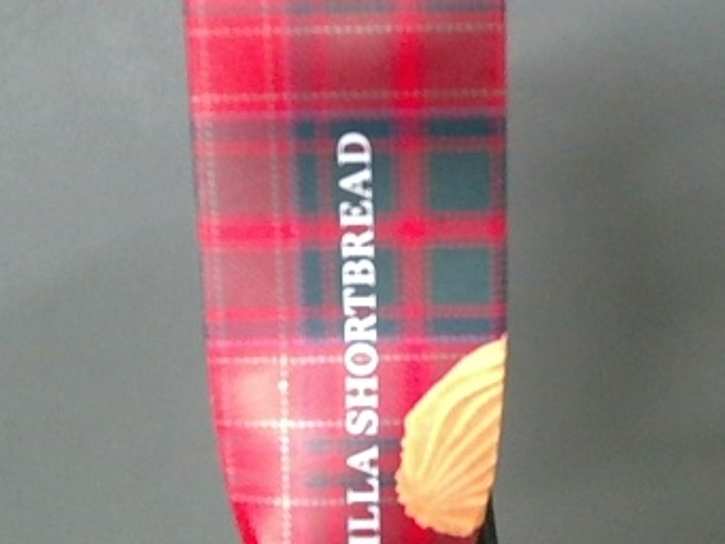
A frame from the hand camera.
The distance from the camera to the spot at (296,436) comes out to 113 mm.
The extra depth of the spot at (611,483) over the spot at (277,1) is 358 mm.
The front-to-back separation from the spot at (358,137) back to the spot at (137,7) is 292 mm.
The depth of the spot at (141,500) is 478 mm.
